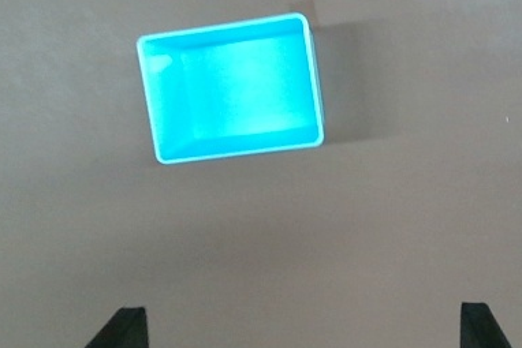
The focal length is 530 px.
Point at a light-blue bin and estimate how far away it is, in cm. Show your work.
Pixel: (231, 88)
Edge pixels: (148, 103), (317, 78)
Span in pixels = √((317 − 148)² + (103 − 78)²) = 171 px
True span ≈ 15.3 cm
Distance = focal length × true span / span in pixels = 530 × 15.3 / 171 = 47.4 cm
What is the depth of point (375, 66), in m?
0.495
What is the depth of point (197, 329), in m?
0.541
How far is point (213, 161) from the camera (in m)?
0.519
